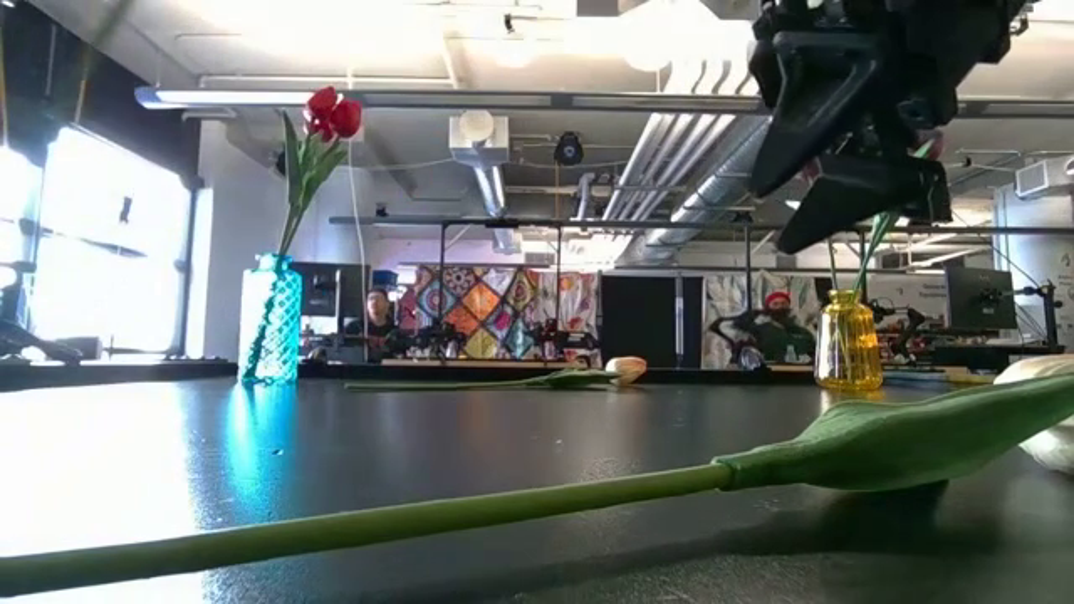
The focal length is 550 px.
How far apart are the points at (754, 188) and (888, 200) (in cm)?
8.4
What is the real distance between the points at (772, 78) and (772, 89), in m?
0.01
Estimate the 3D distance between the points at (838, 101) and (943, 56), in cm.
5.7
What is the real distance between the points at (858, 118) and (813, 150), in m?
0.02
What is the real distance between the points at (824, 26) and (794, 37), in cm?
1.3
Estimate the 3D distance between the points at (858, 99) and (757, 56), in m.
0.10
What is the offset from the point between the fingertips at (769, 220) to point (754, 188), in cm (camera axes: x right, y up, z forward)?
-1.5, 1.3, -1.8
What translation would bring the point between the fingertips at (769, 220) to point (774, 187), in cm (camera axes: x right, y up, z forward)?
-0.7, 1.3, -2.2
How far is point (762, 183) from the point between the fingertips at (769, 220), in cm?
2.8
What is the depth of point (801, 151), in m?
0.26
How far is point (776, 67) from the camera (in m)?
0.33
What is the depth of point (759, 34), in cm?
32.8
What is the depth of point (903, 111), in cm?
28.0
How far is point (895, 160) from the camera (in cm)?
30.7
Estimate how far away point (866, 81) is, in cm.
24.0
